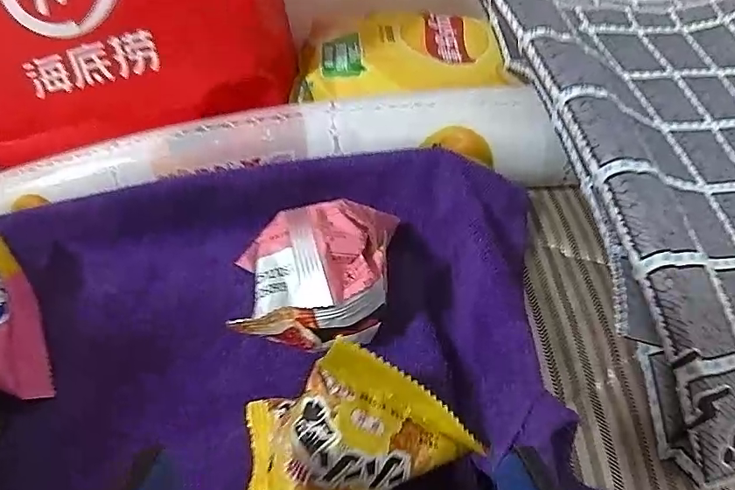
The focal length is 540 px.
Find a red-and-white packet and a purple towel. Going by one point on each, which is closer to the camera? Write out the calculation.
Red-and-white packet: at (319, 257), depth ≈ 19.9 cm
Purple towel: at (140, 284), depth ≈ 26.8 cm
Compare the depths: 19.9 < 26.8
Answer: red-and-white packet
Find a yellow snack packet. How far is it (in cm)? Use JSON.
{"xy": [363, 427], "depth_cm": 14.8}
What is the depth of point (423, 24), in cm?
33.4
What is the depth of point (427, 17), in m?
0.339
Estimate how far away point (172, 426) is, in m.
0.214
